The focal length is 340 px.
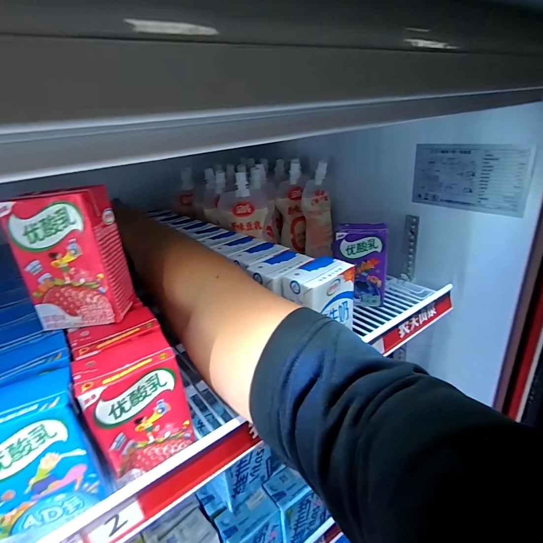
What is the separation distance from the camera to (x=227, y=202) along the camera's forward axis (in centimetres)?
54.1

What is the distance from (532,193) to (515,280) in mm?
99

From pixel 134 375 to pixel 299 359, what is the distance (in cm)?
11.4

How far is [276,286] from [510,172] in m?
0.292

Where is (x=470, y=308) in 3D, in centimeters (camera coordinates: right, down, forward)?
(26.8, 4.9, 46.3)

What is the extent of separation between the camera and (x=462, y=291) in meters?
0.467

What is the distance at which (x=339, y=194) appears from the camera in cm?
62.0

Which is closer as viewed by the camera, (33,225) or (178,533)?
(33,225)

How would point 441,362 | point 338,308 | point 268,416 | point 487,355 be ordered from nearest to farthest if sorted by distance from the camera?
1. point 268,416
2. point 338,308
3. point 487,355
4. point 441,362

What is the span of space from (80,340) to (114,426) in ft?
0.243

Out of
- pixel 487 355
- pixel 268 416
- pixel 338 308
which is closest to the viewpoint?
pixel 268 416

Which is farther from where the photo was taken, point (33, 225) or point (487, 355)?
point (487, 355)

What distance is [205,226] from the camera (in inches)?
20.73

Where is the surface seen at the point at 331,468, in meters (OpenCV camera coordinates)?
(0.038, 0.124, 0.216)

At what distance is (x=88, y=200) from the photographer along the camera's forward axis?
25.3 centimetres

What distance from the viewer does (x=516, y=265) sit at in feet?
1.296

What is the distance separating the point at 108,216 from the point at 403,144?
0.394m

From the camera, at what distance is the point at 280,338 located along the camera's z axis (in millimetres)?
252

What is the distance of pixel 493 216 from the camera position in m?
0.415

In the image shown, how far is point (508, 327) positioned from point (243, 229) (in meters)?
0.379

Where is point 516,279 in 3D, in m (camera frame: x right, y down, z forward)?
(0.285, 0.009, 0.400)

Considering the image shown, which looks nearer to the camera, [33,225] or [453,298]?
[33,225]

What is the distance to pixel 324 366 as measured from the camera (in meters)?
0.234
